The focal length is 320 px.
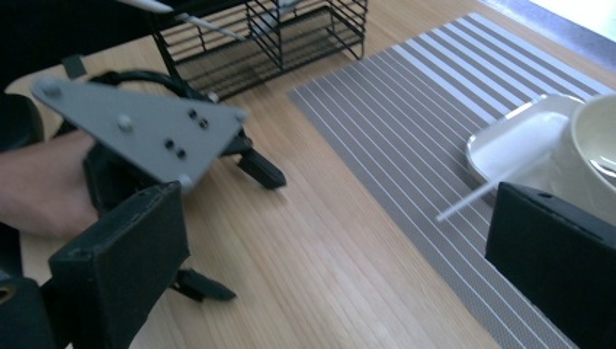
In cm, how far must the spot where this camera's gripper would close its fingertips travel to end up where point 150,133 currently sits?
9.3

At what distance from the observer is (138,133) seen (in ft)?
0.473

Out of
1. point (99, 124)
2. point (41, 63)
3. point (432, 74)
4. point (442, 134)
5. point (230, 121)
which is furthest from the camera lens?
point (41, 63)

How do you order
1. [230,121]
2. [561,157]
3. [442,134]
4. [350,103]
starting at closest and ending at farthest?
1. [230,121]
2. [561,157]
3. [442,134]
4. [350,103]

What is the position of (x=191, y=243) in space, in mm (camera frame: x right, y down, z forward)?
(-93, 56, 252)

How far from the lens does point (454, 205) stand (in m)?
0.266

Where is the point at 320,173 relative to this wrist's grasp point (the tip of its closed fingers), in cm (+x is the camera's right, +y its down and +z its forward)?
(0.3, -0.7, 17.6)

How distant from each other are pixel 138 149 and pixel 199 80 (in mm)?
241

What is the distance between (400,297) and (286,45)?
31.4cm

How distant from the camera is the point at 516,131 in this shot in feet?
1.008

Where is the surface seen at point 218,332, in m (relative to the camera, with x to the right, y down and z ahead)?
(-0.061, 0.109, 0.216)

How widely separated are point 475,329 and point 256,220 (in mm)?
178

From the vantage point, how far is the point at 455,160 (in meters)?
0.292

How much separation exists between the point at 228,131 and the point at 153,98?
1.60 inches

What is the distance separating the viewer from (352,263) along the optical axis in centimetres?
24.0

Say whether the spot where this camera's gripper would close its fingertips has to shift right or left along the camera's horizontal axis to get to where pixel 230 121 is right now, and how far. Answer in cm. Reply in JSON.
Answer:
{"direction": "left", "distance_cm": 5.2}

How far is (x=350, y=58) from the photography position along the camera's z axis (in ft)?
1.246

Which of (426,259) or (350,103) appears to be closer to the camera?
(426,259)

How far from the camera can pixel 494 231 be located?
83 mm

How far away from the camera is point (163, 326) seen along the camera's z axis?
0.218m

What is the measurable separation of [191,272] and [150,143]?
0.096 meters

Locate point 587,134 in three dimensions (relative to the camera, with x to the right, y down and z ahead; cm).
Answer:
(23.3, -3.3, 26.0)

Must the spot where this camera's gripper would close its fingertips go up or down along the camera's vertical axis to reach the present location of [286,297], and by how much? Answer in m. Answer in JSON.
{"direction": "down", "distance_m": 0.083}

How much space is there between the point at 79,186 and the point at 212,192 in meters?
0.100

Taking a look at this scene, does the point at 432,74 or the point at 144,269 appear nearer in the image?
the point at 144,269

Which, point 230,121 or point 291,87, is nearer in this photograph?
point 230,121

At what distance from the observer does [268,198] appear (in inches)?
10.79
